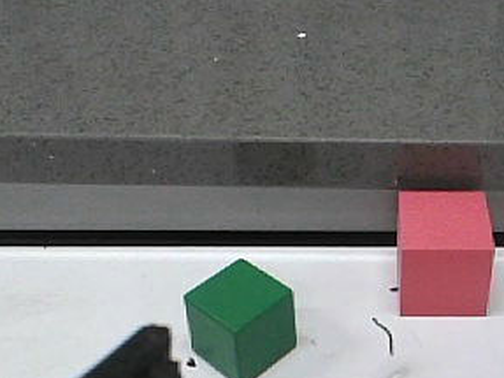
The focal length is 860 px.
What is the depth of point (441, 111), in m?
0.601
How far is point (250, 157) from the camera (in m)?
0.581
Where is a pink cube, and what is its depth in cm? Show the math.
Position in the image: (445, 234)
Edges: (446, 192), (446, 315)
Size in the image = 315 - 192 = 123 px
True size: about 8.2 cm
Depth = focal length * true size / size in the image = 860 * 8.2 / 123 = 57.3 cm
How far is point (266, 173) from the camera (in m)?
0.590
